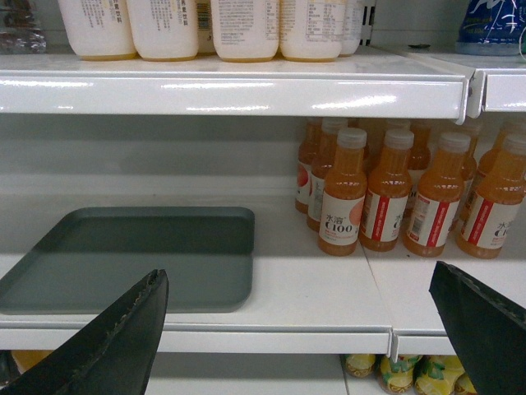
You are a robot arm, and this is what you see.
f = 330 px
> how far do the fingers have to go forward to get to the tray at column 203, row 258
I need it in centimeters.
31.7 centimeters ahead.
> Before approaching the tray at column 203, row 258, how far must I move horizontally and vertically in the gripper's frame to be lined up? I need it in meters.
Go 0.115 meters to the left and 0.258 meters down.
